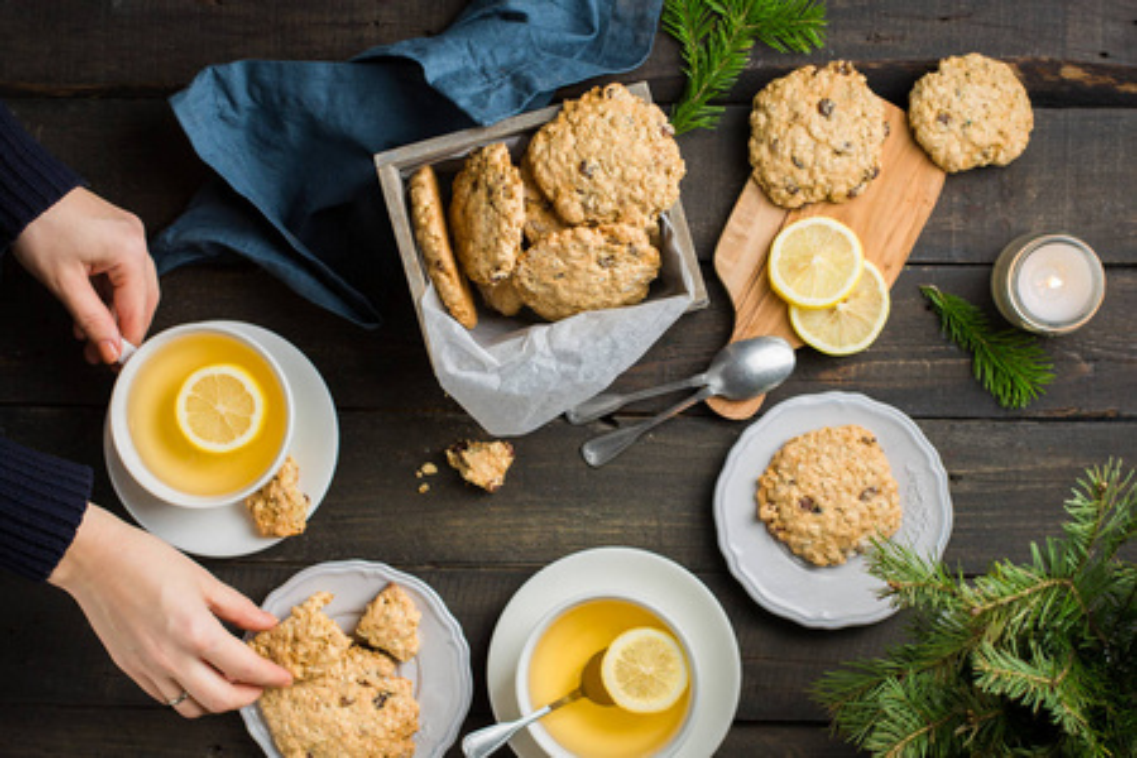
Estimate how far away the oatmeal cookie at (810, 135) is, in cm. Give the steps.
Opposite edges: (814, 64), (814, 204)
True size across the view ≈ 8.5 cm
Size in pixels = 204 - 64 = 140 px
Focal length ≈ 1450 px
Depth = focal length * true size / size in pixels = 1450 * 8.5 / 140 = 88.0 cm
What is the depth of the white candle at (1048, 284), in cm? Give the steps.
Opposite edges: (990, 284), (1106, 284)
True size across the view ≈ 7.2 cm
Size in pixels = 1106 - 990 = 116 px
Depth = focal length * true size / size in pixels = 1450 * 7.2 / 116 = 90.0 cm
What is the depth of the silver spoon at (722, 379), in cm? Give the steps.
Opposite edges: (582, 445), (795, 352)
True size across the view ≈ 14.2 cm
Size in pixels = sqrt((795 - 582)^2 + (445 - 352)^2) = 232 px
Depth = focal length * true size / size in pixels = 1450 * 14.2 / 232 = 88.8 cm
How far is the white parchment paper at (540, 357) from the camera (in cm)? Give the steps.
Opposite edges: (433, 371), (696, 297)
True size across the view ≈ 15.7 cm
Size in pixels = sqrt((696 - 433)^2 + (371 - 297)^2) = 273 px
Depth = focal length * true size / size in pixels = 1450 * 15.7 / 273 = 83.4 cm
